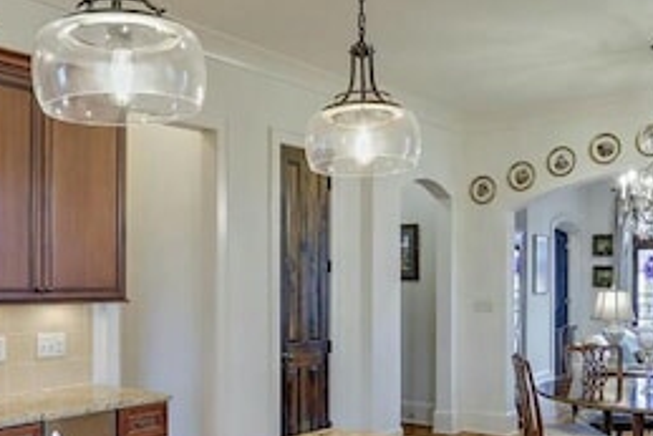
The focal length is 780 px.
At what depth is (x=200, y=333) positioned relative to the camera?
16.7ft

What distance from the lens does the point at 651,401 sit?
4.59m

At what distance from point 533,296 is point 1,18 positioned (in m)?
7.63

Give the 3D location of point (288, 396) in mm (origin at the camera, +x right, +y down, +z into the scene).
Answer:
(-263, 1250, 5315)

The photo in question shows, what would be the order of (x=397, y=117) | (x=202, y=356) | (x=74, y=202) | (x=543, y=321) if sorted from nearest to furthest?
(x=397, y=117) < (x=74, y=202) < (x=202, y=356) < (x=543, y=321)

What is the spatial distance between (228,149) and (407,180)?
104 inches

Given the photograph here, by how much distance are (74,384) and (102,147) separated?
1.23 metres

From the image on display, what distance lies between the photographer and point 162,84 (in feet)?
6.68

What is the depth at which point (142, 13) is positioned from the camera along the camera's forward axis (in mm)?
1851

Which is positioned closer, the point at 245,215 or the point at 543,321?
the point at 245,215

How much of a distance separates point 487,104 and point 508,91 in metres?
0.44

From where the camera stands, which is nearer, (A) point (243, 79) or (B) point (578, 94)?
(A) point (243, 79)

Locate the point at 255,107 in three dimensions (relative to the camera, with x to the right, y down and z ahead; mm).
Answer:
(-467, -720, 5237)

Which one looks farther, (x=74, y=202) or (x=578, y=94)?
(x=578, y=94)

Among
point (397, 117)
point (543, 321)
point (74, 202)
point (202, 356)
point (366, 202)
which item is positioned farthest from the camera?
point (543, 321)

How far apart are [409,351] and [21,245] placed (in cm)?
547

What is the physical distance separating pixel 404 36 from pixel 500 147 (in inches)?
103

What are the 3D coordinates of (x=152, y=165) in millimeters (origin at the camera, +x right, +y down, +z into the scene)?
(-1264, -371, 5710)

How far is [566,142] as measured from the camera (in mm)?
6933

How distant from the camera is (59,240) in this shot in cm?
366

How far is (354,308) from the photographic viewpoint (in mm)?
6128

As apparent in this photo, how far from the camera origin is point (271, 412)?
5.11 m

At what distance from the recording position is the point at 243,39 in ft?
16.4
